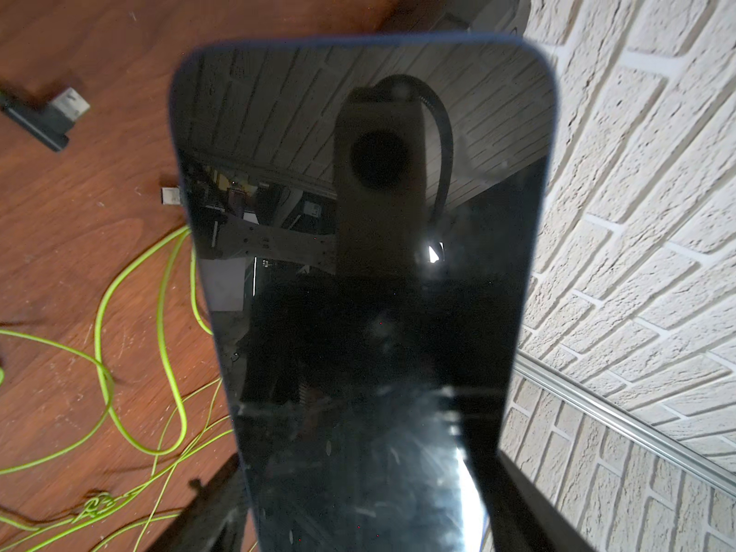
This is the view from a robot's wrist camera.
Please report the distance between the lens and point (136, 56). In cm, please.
13.1 cm.
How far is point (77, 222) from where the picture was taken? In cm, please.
13.6 cm.
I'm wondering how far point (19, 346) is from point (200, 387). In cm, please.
12.1 cm.
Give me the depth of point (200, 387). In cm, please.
24.3 cm.
